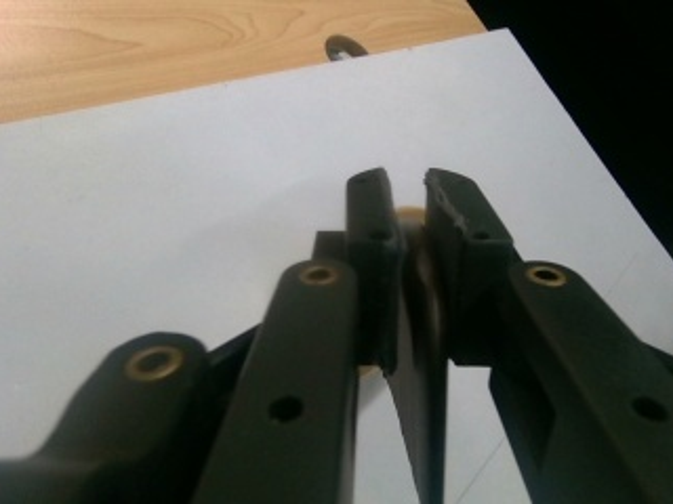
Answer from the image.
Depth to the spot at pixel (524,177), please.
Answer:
427 millimeters.
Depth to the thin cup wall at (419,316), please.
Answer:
91 millimeters.
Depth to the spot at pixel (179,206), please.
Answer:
259 millimeters.
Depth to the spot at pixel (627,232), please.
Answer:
477 millimeters.
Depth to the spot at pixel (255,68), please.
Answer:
352 millimeters.
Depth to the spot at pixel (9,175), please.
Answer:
227 millimeters.
